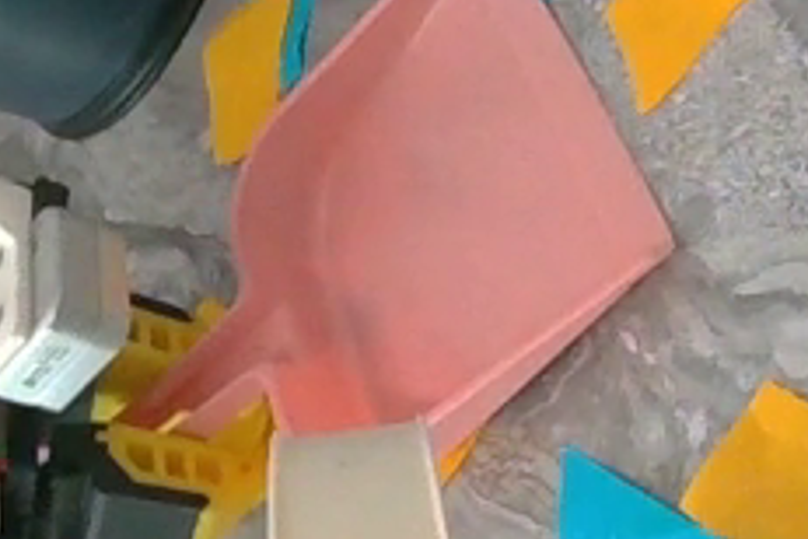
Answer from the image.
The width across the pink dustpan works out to six inches.
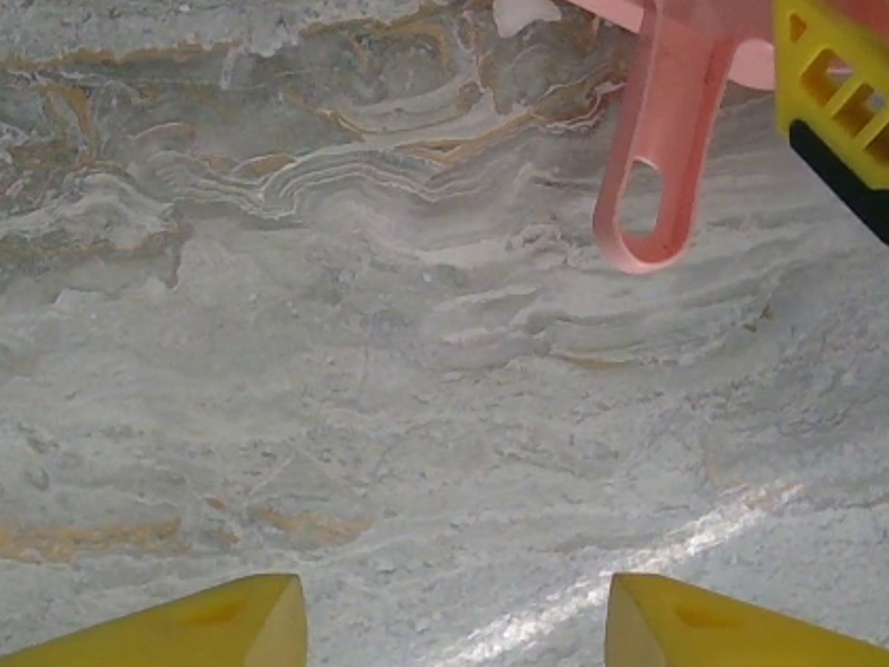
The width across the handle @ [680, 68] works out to one inch.
